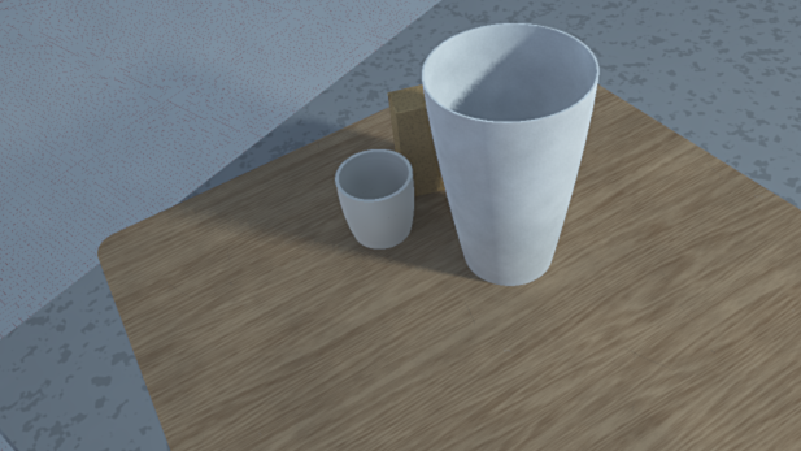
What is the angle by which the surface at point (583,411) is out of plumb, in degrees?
90°
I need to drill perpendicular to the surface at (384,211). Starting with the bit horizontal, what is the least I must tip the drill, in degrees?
1°
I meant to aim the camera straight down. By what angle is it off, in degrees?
44°
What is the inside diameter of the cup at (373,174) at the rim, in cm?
5.1 cm
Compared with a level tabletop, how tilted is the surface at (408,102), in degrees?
1°
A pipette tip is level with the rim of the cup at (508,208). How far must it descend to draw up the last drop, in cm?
15.5 cm
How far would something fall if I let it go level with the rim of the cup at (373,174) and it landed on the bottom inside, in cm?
4.9 cm
